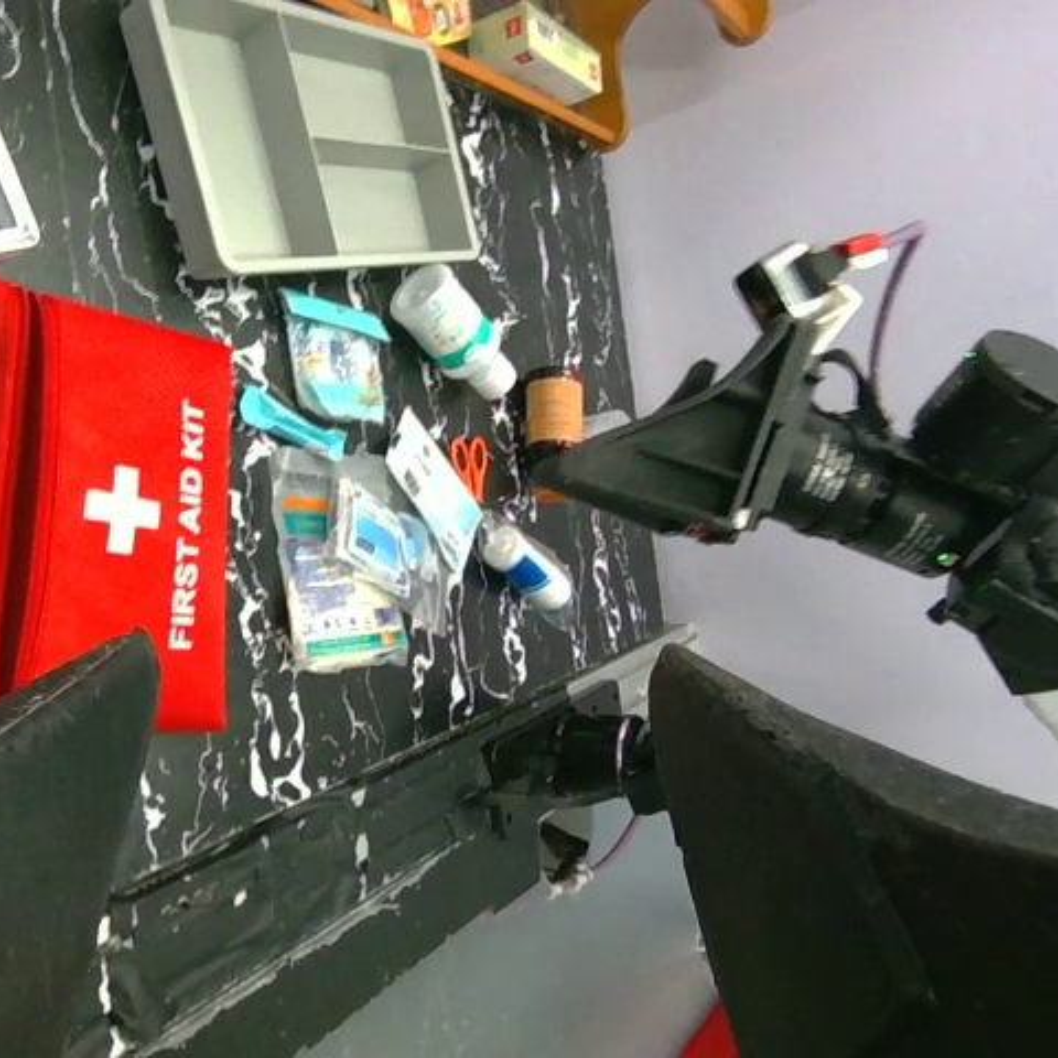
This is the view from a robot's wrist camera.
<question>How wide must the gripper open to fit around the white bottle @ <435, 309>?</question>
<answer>4.2 cm</answer>
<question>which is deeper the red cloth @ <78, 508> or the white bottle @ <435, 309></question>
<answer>the white bottle</answer>
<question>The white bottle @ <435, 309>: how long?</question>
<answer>10.5 cm</answer>
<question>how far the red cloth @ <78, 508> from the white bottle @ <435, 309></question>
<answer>27.9 cm</answer>
